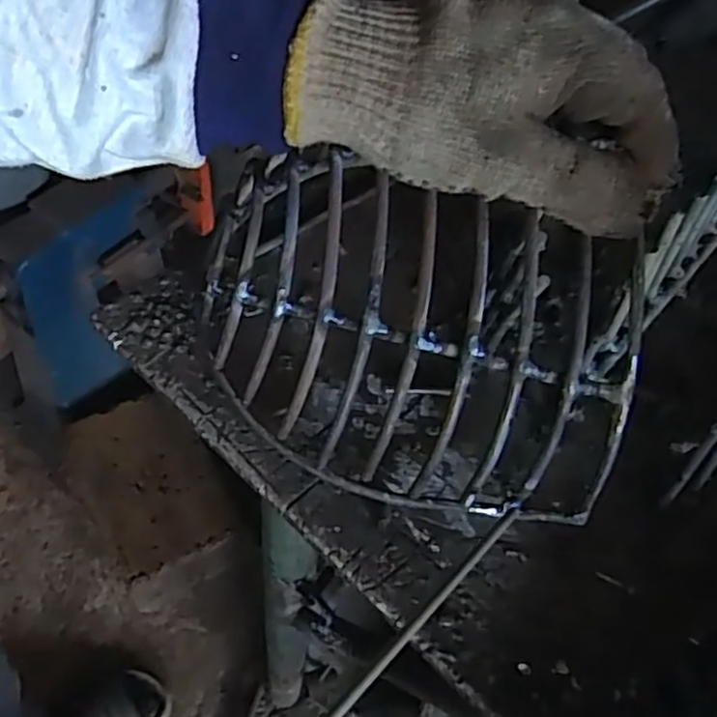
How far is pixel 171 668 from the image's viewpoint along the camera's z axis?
109.7cm

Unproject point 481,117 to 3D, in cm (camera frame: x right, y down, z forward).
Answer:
(4.3, -8.4, 24.8)

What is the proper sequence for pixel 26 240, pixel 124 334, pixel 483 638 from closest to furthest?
1. pixel 483 638
2. pixel 124 334
3. pixel 26 240

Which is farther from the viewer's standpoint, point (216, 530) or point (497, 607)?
point (216, 530)

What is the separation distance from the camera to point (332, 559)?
295 mm

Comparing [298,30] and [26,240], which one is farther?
[26,240]

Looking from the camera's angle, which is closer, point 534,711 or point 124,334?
point 534,711

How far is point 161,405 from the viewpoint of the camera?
1.201m

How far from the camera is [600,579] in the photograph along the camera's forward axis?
304 mm

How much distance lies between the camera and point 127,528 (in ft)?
3.556

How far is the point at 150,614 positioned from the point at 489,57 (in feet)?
3.596

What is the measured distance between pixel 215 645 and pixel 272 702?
0.123 m

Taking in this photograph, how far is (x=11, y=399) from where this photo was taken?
4.413 ft

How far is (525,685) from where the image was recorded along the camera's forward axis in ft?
0.886

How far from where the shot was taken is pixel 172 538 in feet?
3.530

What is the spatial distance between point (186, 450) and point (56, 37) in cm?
95.9

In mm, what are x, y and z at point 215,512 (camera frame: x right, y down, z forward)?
(-223, 240, 1103)

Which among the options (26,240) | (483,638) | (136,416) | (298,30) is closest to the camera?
(298,30)

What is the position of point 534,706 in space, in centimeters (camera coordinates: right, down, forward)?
(6.6, 13.1, 26.7)

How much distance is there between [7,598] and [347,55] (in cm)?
116.9

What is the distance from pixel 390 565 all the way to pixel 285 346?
121mm

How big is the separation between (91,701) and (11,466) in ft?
1.510

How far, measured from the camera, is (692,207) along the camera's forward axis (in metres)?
0.289
